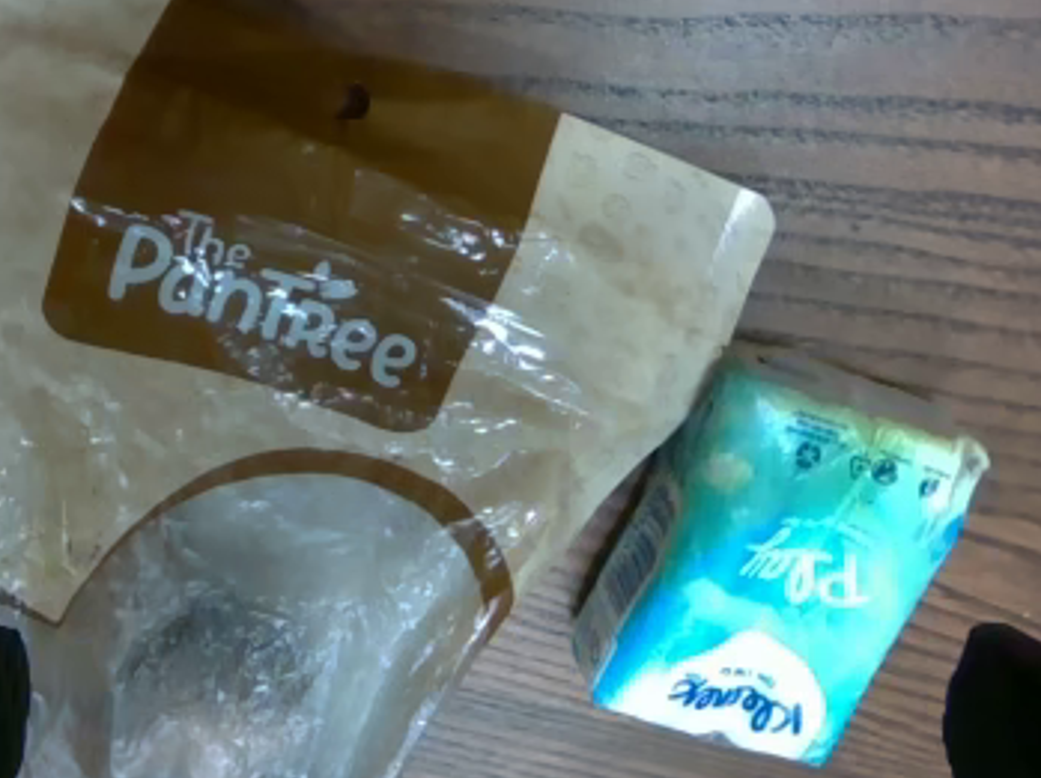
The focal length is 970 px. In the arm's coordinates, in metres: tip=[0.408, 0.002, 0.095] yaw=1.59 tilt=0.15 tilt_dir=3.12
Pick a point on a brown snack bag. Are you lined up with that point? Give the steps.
Brown snack bag: pixel (317, 296)
Going straight down, the gripper lands at: (470, 377)
Offset right in the image ≈ -0.026 m
Offset up in the image ≈ 0.015 m
Image right, in the arm's axes = (cos(yaw), sin(yaw)) = (cos(1.59), sin(1.59)) = (-0.019, 1.000)
Image up, in the arm's axes = (-sin(yaw), cos(yaw)) = (-1.000, -0.019)
Move = offset right × image right + offset up × image up = -0.026 × (-0.019, 1.000) + 0.015 × (-1.000, -0.019) = (-0.015, -0.026) m
New position = tip + move = (0.408, 0.002) + (-0.015, -0.026) = (0.393, -0.024) m
Length of the move = √((-0.015)² + (-0.026)²) = 0.030 m
Lined up (within 0.02 m)? 0.030 ≥ 0.02, so no
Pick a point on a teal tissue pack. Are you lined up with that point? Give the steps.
Teal tissue pack: pixel (788, 535)
Going straight down, the gripper lands at: (470, 377)
Offset right in the image ≈ 0.057 m
Offset up in the image ≈ -0.027 m
Image right, in the arm's axes = (cos(yaw), sin(yaw)) = (cos(1.59), sin(1.59)) = (-0.019, 1.000)
Image up, in the arm's axes = (-sin(yaw), cos(yaw)) = (-1.000, -0.019)
Move = offset right × image right + offset up × image up = 0.057 × (-0.019, 1.000) + (-0.027) × (-1.000, -0.019) = (0.026, 0.058) m
New position = tip + move = (0.408, 0.002) + (0.026, 0.058) = (0.434, 0.060) m
Length of the move = √(0.026² + 0.058²) = 0.064 m
Lined up (within 0.02 m)? 0.064 ≥ 0.02, so no
